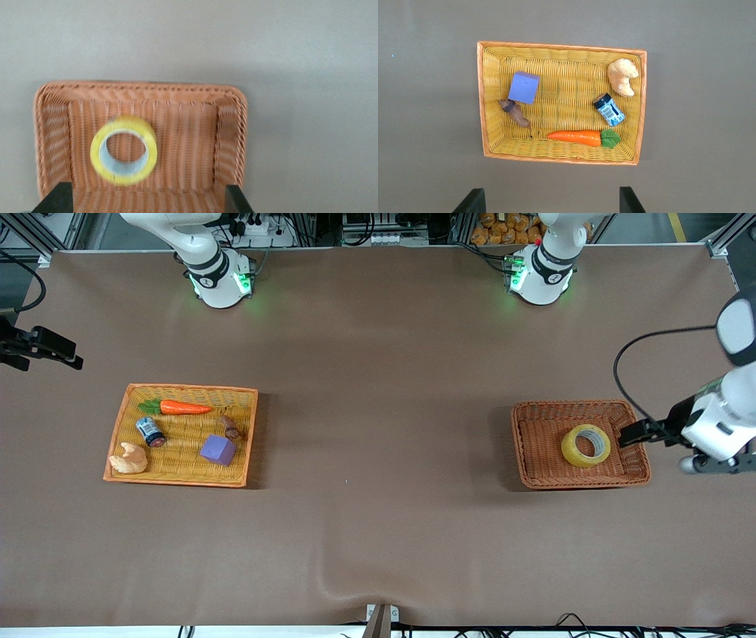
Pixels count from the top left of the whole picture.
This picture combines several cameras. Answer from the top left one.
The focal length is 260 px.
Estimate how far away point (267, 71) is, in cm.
47.8
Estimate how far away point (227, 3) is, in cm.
45.7
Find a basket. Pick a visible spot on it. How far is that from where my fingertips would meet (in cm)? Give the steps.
Where the fingertips would meet: pixel (149, 198), depth ≈ 16.4 cm
Basket: pixel (150, 87), depth ≈ 41.7 cm
Ahead = object depth - fingertip depth = 41.7 - 16.4 = 25.3 cm
Right of the fingertips ≈ -1.4 cm
Down from the fingertips ≈ -8.2 cm
Total distance = √(ahead² + right² + down²) = √(25.3² + (-1.4)² + (-8.2)²) = 26.6 cm
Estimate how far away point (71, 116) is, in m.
0.475
